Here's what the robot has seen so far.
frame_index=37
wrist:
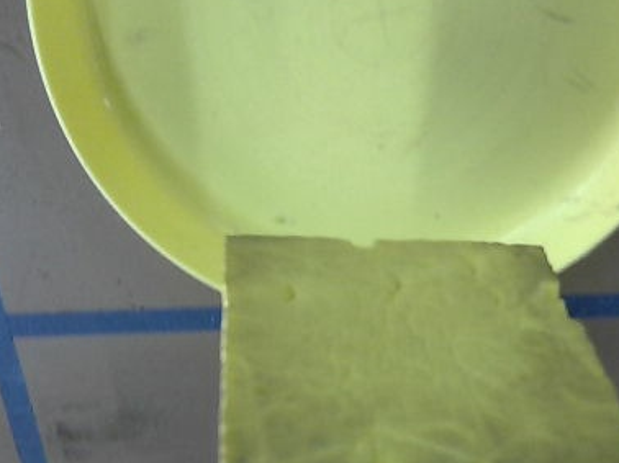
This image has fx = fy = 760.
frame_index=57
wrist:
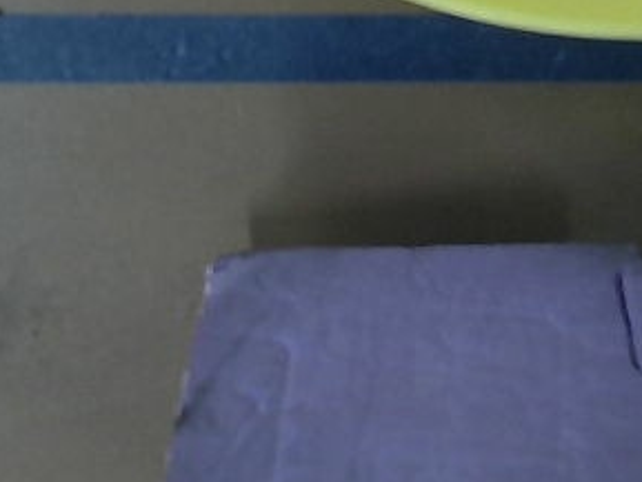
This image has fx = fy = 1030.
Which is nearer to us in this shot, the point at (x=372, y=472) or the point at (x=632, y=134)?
point at (x=372, y=472)
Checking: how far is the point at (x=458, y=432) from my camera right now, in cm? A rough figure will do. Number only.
12
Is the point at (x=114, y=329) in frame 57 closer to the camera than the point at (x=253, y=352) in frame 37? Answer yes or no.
No
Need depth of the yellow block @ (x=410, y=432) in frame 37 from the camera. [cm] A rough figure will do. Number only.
11
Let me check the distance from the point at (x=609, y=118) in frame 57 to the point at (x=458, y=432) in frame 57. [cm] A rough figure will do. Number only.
6
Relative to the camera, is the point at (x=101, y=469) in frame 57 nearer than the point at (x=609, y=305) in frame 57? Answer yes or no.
No
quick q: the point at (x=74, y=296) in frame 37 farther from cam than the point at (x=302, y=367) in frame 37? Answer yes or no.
Yes
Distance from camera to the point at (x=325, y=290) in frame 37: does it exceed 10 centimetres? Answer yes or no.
Yes
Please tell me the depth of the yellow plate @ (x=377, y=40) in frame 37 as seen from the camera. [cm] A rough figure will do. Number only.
21
